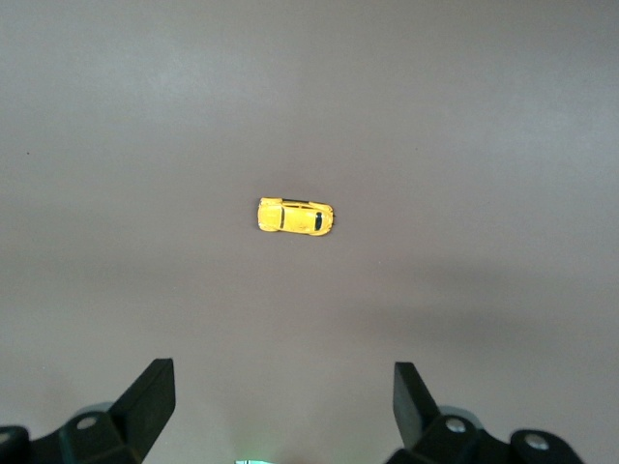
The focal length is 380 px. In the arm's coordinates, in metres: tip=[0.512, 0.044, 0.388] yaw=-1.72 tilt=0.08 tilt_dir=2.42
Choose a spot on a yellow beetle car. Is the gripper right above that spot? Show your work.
Yellow beetle car: at (308, 217)
Spot straight below the gripper: (312, 229)
Gap right in the image: about -0.005 m
Gap up in the image: about 0.016 m
Image right, in the arm's axes = (cos(yaw), sin(yaw)) = (cos(-1.72), sin(-1.72)) = (-0.149, -0.989)
Image up, in the arm's axes = (-sin(yaw), cos(yaw)) = (0.989, -0.149)
Move = gap right * image right + gap up * image up = -0.005 * (-0.149, -0.989) + 0.016 * (0.989, -0.149) = (0.017, 0.003) m
New position = tip + move = (0.512, 0.044) + (0.017, 0.003) = (0.529, 0.047) m
Distance to move = sqrt(0.017^2 + 0.003^2) = 0.017 m
Lined up (within 0.02 m)? 0.017 < 0.02, so yes
